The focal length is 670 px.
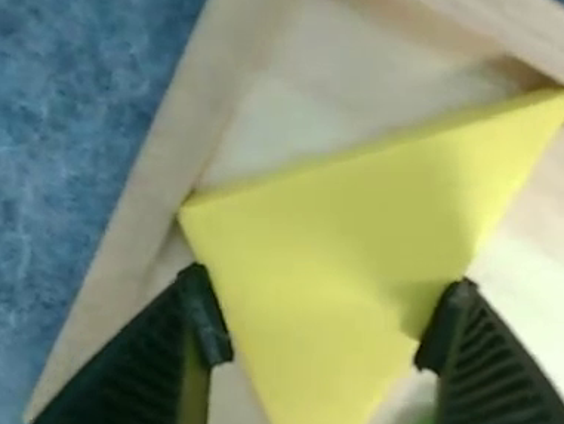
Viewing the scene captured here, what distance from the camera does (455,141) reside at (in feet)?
0.349

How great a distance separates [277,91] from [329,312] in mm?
39

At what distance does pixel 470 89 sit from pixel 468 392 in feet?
0.155

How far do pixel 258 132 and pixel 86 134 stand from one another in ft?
0.102

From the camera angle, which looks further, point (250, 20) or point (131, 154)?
point (131, 154)

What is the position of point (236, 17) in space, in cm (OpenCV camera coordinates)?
(-0.7, -3.0, 10.1)

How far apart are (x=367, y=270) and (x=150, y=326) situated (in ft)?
0.119

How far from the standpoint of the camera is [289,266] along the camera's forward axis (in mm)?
115

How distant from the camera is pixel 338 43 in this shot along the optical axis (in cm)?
10.6

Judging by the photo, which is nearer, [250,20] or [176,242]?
[250,20]

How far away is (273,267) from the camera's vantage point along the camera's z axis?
0.379 ft

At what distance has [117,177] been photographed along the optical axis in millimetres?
124

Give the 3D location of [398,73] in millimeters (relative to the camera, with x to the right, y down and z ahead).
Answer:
(19, -23, 107)

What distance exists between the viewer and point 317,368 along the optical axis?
12.3 centimetres

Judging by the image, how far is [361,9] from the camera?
0.103 m

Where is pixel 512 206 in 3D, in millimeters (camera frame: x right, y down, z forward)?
(41, -1, 116)

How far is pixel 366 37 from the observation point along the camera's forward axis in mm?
105

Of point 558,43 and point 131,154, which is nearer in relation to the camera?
point 558,43

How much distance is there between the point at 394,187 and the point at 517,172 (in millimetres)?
21

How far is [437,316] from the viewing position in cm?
11.2

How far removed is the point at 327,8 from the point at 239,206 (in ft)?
0.117
